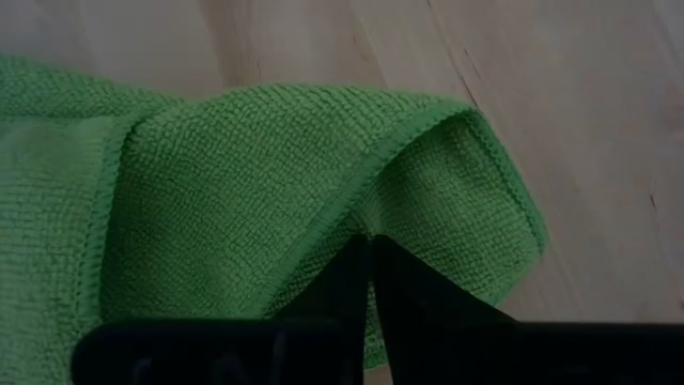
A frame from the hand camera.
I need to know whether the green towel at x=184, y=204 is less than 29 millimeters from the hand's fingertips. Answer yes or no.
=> no
